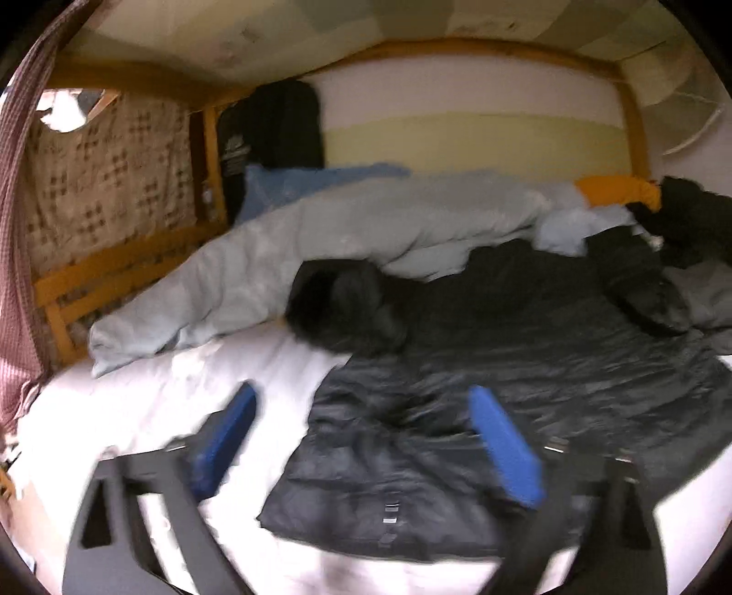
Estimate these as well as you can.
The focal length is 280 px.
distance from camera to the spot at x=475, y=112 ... 33.0 in
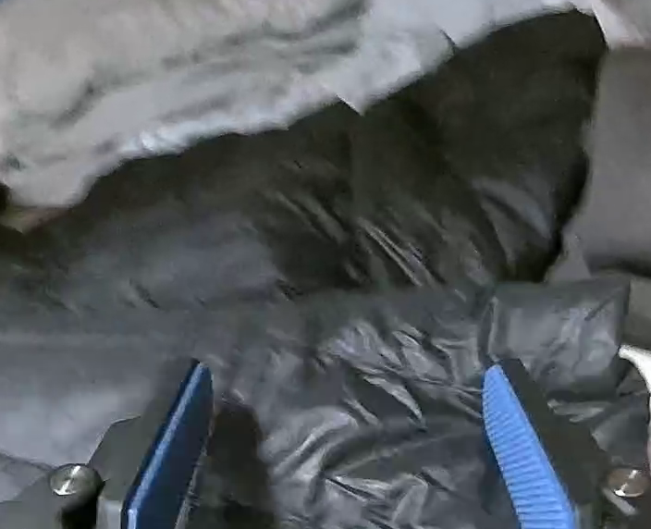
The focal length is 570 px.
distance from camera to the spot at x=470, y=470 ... 5.0 in
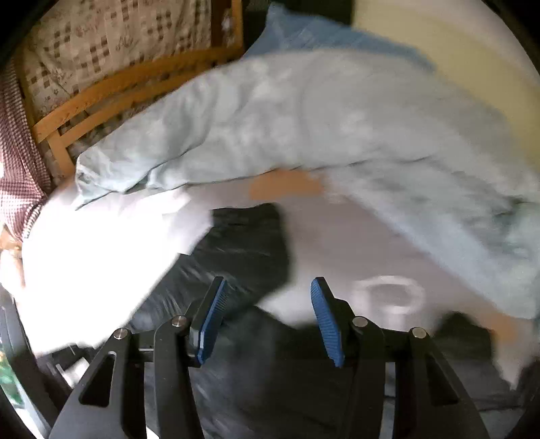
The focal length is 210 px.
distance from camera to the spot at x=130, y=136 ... 14.3 in
